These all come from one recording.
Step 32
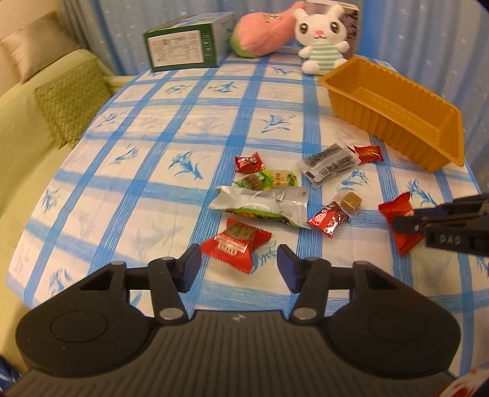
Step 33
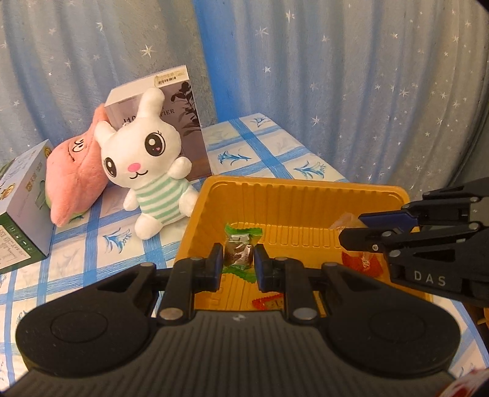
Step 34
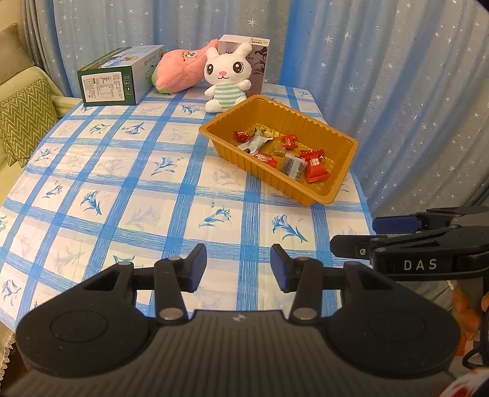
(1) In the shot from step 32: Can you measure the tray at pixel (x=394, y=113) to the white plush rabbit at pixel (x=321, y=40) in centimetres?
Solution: Roughly 22.8 centimetres
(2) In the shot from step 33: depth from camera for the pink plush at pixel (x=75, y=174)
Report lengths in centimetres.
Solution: Roughly 32.2 centimetres
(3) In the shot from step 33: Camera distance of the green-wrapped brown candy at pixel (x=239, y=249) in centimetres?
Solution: Roughly 15.1 centimetres
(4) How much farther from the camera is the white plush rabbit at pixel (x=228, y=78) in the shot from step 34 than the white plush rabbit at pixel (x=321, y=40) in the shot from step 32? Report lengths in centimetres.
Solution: 10.5 centimetres
